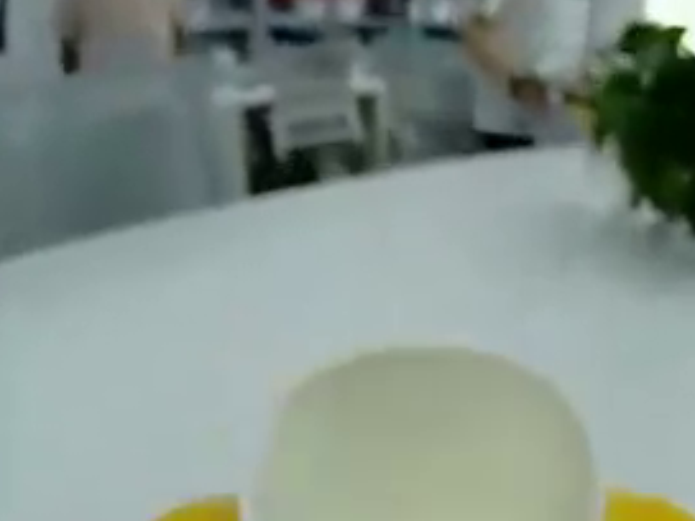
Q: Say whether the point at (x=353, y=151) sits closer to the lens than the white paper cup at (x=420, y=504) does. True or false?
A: False
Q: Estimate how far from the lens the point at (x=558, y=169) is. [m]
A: 1.08 m
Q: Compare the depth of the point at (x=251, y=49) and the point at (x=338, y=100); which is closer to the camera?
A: The point at (x=338, y=100)
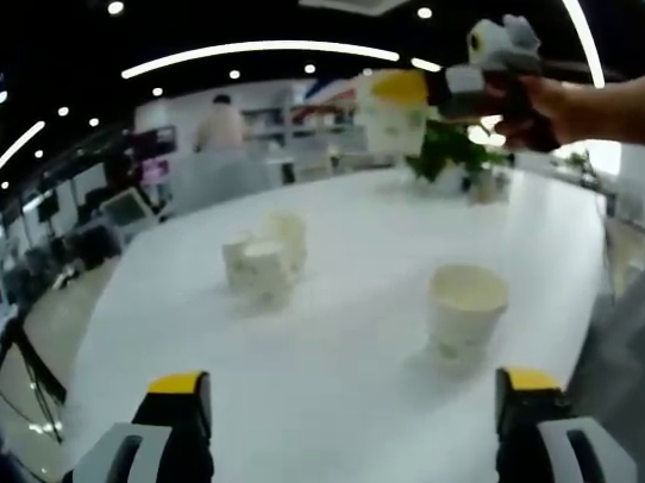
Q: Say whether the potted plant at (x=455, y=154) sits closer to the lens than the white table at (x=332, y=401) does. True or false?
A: False
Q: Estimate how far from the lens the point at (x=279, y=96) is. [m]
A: 4.75 m
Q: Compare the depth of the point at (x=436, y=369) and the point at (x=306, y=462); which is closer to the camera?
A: The point at (x=306, y=462)
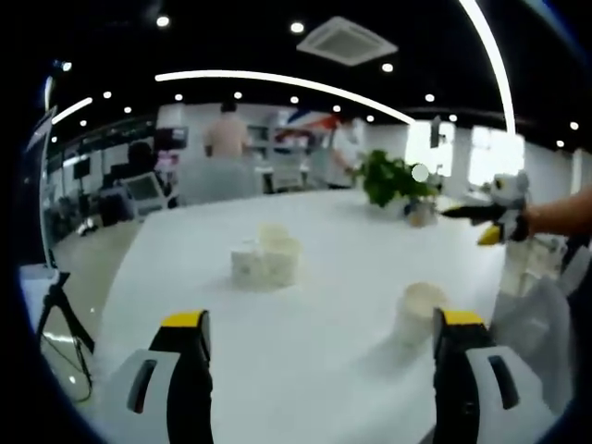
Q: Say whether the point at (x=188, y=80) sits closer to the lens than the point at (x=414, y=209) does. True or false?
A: False
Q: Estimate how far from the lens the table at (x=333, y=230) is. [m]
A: 0.71 m
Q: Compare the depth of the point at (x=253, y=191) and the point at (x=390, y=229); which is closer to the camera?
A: The point at (x=390, y=229)
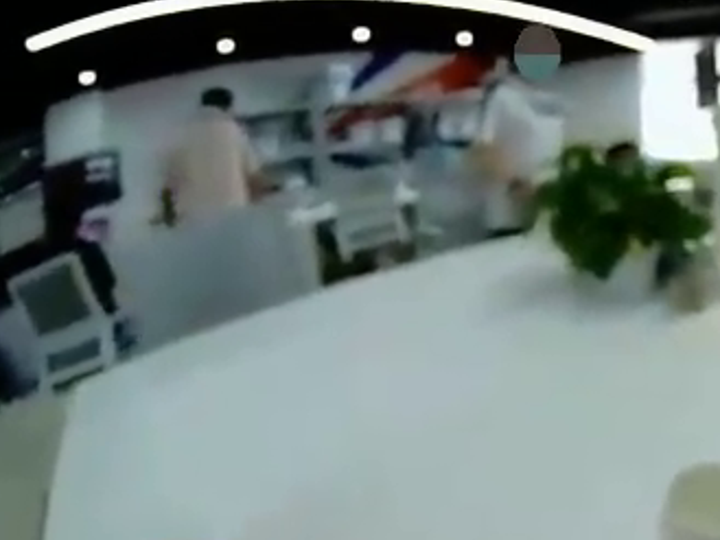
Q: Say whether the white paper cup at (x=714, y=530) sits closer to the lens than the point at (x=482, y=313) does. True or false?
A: True
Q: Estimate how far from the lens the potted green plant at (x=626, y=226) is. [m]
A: 0.73 m
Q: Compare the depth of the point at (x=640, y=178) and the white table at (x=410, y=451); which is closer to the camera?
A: The white table at (x=410, y=451)
